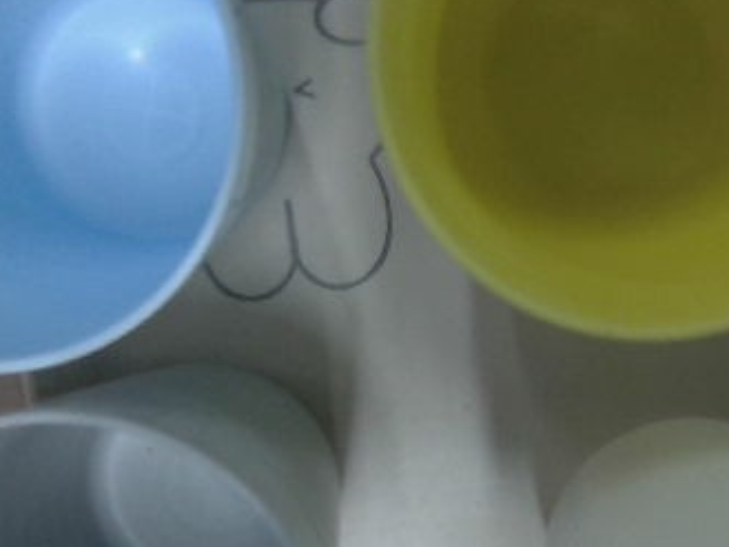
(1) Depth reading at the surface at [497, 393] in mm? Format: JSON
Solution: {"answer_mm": 225}
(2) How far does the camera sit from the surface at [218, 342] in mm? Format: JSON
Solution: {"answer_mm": 230}
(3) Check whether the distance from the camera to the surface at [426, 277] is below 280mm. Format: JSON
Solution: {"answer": true}
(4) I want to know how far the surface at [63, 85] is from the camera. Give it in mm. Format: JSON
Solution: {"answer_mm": 225}
